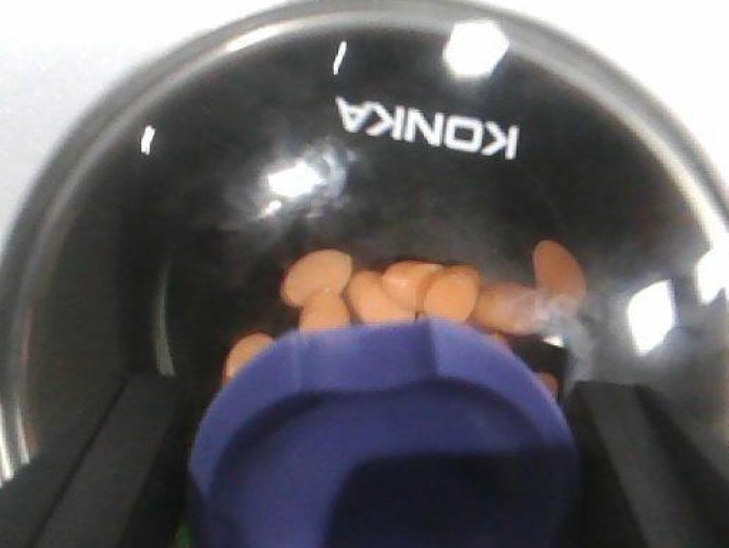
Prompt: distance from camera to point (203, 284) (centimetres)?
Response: 23.2 centimetres

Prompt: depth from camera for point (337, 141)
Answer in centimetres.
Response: 20.6 centimetres

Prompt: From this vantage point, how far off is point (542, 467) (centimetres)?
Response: 9.2 centimetres

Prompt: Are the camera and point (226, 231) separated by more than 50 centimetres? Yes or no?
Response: no

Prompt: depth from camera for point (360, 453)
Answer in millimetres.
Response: 91 millimetres

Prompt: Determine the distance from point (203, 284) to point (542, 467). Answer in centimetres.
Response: 16.1 centimetres

